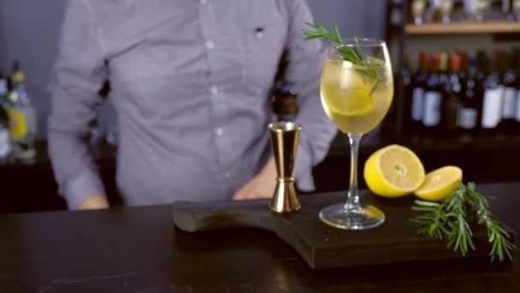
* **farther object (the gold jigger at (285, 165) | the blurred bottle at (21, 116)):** the blurred bottle
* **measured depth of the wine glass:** 4.6 feet
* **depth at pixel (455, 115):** 9.8 feet
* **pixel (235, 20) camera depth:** 6.4 feet
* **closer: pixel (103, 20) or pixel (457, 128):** pixel (103, 20)
